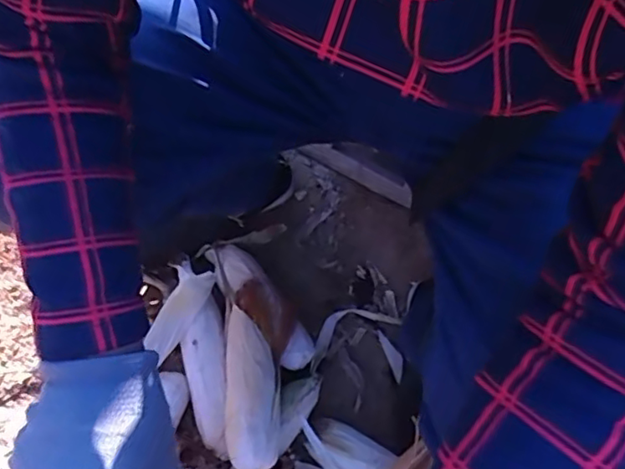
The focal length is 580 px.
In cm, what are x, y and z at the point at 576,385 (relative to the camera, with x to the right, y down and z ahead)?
(12.0, 6.8, 26.5)

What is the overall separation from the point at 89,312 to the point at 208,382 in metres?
0.351

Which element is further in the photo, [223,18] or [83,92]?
[223,18]

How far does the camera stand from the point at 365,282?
78.1 centimetres

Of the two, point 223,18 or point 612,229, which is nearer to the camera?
point 612,229

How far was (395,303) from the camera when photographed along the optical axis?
76.7 cm

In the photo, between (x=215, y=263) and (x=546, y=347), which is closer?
(x=546, y=347)

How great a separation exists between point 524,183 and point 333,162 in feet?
1.459

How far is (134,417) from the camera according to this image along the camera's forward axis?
32.6cm

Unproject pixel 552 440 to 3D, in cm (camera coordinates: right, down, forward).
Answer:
(10.8, 9.2, 26.2)

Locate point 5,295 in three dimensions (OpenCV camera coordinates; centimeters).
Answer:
(-37.9, 7.5, 72.2)

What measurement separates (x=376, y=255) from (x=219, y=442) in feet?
1.022

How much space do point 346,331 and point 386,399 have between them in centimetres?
9.8

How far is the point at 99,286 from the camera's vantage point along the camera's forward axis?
0.333 meters

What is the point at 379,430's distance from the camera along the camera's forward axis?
0.697 metres

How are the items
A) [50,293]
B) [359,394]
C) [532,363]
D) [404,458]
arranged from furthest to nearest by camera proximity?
1. [359,394]
2. [404,458]
3. [50,293]
4. [532,363]

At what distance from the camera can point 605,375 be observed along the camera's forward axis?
0.259m

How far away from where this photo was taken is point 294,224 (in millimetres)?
801

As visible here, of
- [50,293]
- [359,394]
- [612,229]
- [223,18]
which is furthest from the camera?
[359,394]

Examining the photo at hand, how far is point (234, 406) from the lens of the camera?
0.626 metres

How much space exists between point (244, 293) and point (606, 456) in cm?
48.6

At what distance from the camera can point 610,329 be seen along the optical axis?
0.260m

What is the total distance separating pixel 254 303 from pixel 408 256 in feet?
0.730
